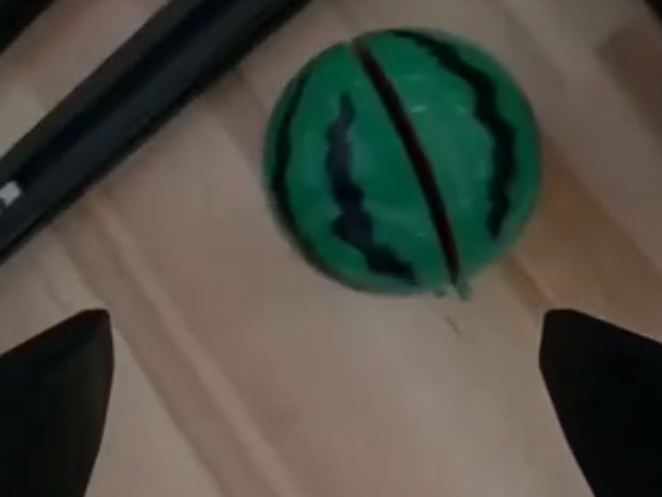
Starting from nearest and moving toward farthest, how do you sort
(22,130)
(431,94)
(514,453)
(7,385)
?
(7,385), (431,94), (514,453), (22,130)

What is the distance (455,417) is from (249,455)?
66 mm

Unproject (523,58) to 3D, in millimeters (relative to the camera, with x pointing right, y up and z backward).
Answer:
(50, 50, -185)

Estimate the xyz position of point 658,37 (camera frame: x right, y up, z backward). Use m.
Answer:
(0.081, 0.053, -0.177)

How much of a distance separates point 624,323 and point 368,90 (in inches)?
3.94

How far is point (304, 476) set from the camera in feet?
0.71

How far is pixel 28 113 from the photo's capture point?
0.22 meters

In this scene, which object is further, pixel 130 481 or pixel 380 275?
pixel 130 481

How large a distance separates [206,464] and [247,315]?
53 mm

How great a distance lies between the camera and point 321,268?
0.16 meters

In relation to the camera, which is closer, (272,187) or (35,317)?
(272,187)

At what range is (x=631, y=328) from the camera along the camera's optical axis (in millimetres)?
189

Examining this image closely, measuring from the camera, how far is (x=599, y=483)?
0.10 metres

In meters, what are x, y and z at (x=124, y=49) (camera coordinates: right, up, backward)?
(-0.059, 0.056, -0.188)

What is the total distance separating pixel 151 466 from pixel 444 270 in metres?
0.14

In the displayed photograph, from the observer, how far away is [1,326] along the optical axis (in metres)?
0.23

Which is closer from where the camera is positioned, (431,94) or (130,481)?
(431,94)

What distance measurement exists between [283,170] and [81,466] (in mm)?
78

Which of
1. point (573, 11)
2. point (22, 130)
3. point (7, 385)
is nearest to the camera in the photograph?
point (7, 385)

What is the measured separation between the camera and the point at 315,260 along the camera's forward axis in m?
0.16

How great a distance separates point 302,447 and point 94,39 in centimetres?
14.4

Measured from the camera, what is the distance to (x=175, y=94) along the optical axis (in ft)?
0.63

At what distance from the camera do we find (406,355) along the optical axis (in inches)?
8.00
